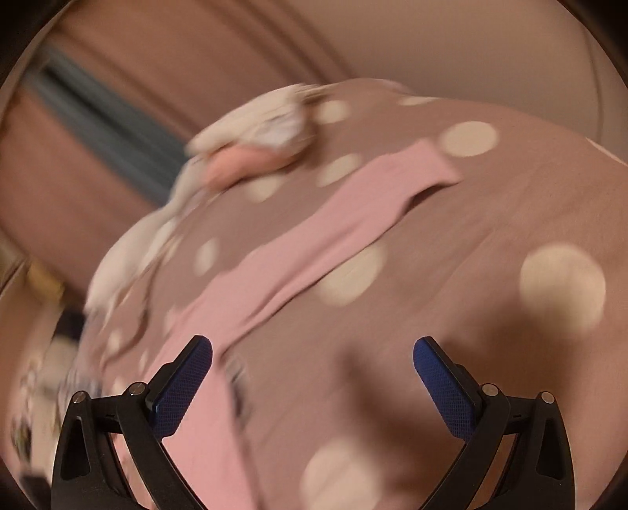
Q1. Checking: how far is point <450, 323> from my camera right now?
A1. 162 millimetres

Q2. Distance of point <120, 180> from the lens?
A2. 992 millimetres

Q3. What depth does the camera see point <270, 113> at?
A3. 384 millimetres

